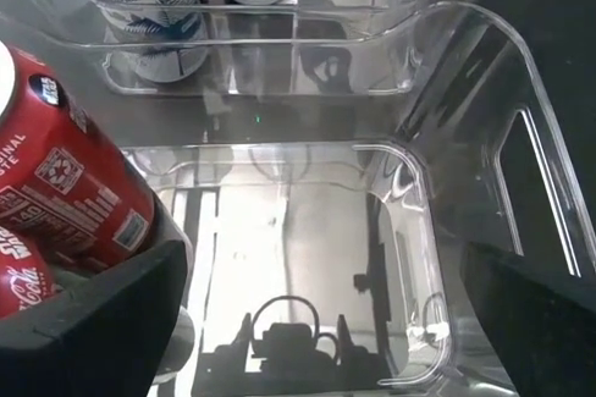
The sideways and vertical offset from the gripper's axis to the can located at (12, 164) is 98 millimetres left and 22 millimetres up.
